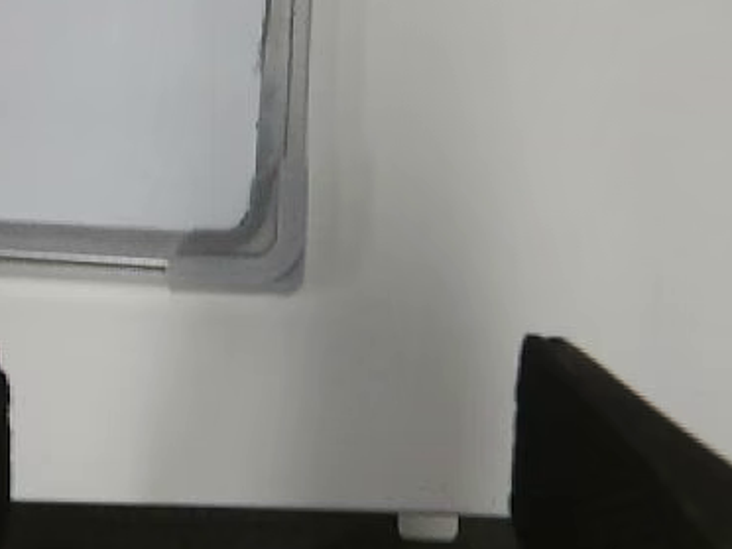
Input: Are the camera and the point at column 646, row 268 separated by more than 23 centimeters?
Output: yes
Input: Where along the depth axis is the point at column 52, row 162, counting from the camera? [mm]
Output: 338 millimeters
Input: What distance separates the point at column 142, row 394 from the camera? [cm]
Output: 32.6 centimeters
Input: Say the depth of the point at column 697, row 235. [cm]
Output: 36.3 centimeters
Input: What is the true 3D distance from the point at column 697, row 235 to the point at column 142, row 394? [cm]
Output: 20.5 centimeters
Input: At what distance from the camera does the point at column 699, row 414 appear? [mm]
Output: 345 millimeters
